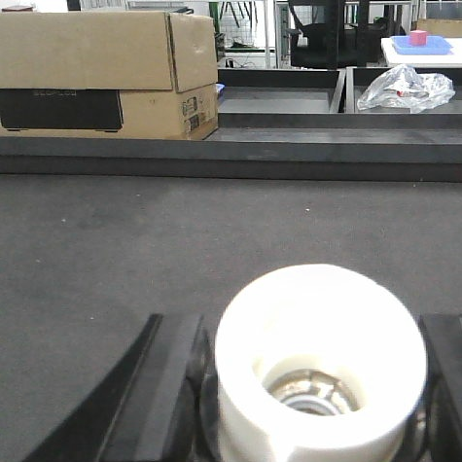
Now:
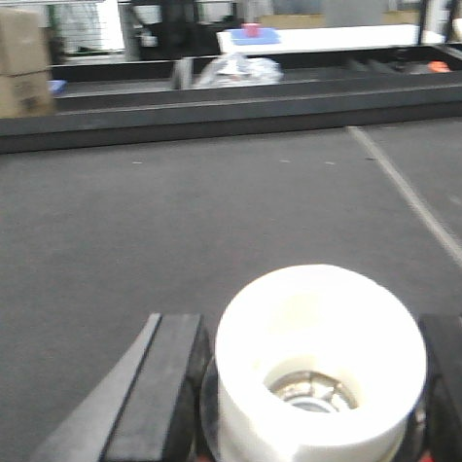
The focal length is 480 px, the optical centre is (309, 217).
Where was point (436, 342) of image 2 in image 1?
on the gripper
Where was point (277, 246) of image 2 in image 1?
[277, 249]
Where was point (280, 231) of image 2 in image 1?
[280, 233]
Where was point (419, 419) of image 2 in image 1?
moved
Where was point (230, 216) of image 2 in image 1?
[229, 218]
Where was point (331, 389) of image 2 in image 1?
moved
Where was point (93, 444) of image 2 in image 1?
on the gripper
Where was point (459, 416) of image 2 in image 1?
on the gripper
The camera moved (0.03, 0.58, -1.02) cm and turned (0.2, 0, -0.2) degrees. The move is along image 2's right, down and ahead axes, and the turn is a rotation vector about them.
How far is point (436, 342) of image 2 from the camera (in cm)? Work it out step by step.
Same point in image 1: it moves with the camera, so can't triangulate
Estimated depth ≈ 9.7 cm
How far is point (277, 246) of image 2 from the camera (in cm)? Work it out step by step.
Same point in image 1: (277, 249)
Lens distortion: small
With the camera's turn undone = (277, 249) rotated by (-0.2, 0, 0.2) degrees = (277, 251)
Parallax in y = 251 - 246 = 5 px, too small to triangulate
Estimated depth ≈ 73.0 cm
